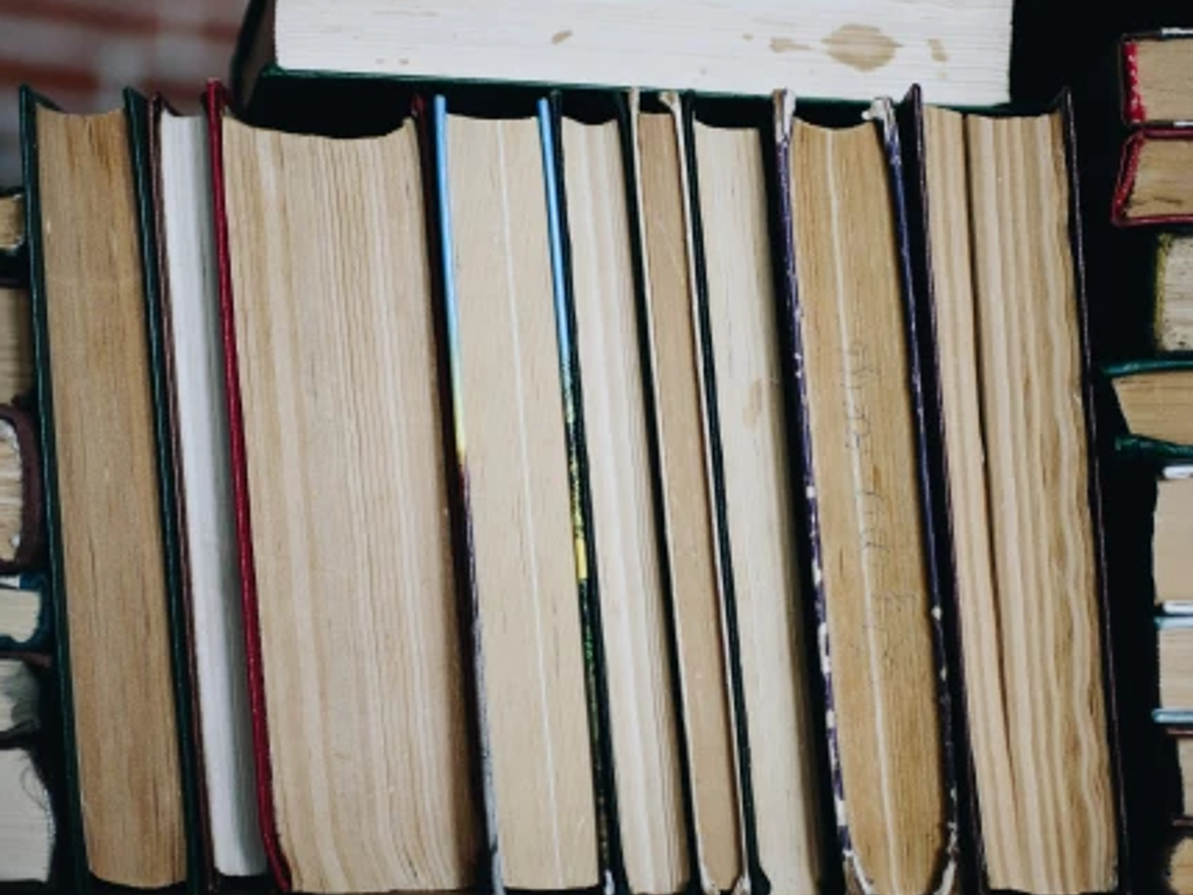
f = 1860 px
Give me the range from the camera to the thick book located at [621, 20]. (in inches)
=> around 19.3 inches
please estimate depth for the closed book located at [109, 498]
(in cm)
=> around 47.6 centimeters
